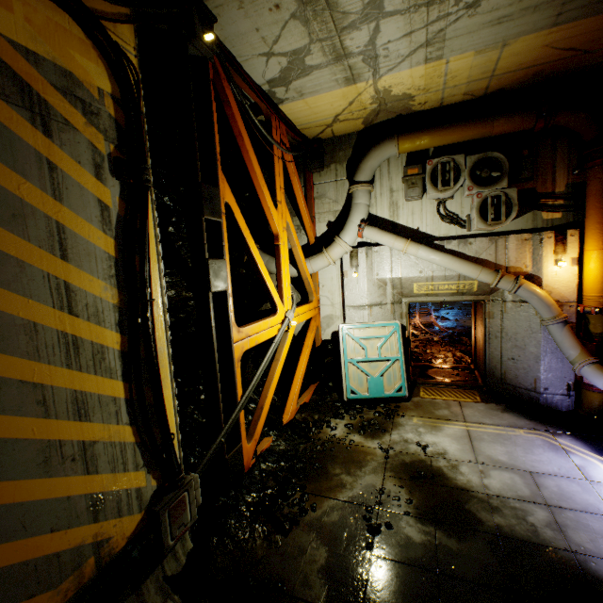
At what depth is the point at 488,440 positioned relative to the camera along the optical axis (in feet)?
19.4

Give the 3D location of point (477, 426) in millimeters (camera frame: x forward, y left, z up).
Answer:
(6438, -3752, -2666)

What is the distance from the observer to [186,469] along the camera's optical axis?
488cm

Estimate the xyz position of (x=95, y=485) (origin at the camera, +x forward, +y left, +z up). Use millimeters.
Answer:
(2738, 1870, -1673)

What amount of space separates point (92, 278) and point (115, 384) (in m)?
1.04

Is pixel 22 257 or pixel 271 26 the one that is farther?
pixel 271 26

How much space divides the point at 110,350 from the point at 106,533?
1.70 m

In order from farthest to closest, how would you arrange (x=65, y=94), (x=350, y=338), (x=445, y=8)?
(x=350, y=338), (x=445, y=8), (x=65, y=94)

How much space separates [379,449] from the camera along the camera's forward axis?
5.83m

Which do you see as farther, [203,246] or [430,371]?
[430,371]

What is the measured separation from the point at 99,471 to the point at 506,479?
5.71 m

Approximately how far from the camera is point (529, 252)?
6.85m

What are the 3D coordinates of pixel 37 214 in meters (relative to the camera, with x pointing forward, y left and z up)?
(2.36, 2.07, 0.68)

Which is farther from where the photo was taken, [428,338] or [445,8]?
[428,338]

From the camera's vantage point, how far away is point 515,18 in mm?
4609

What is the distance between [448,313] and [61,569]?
2043cm

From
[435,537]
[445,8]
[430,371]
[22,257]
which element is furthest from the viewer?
[430,371]

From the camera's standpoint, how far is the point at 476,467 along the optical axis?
5.16m

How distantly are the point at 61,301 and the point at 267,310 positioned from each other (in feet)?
24.1

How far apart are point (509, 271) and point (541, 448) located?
12.3 feet

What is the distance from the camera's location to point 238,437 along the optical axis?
16.0ft

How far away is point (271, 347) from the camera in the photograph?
233 inches

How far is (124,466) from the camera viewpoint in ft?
9.87
